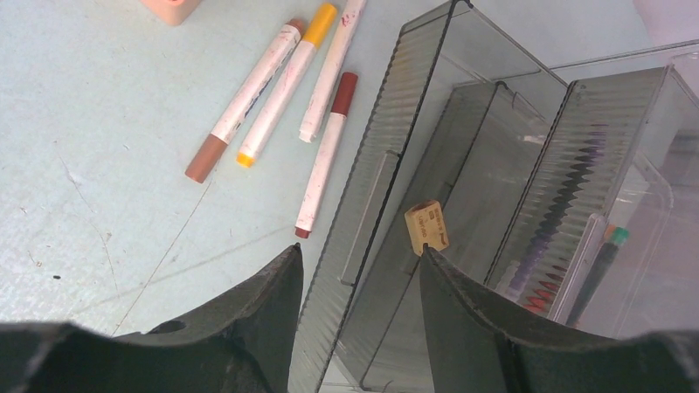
How deep is the small pale beige block seen at (425, 218) relative to the fingertips, in the gripper's pointing direction? [centimetres] A rough figure will do. 7 centimetres
Is the fingertip distance to the marker seen at (347, 85) shorter than 12 centimetres? Return a boolean. False
How far laterally do the gripper fingers have to travel to be aligned with the small pale beige block seen at (425, 218)? [centimetres] A rough figure will do. Right by 4 centimetres
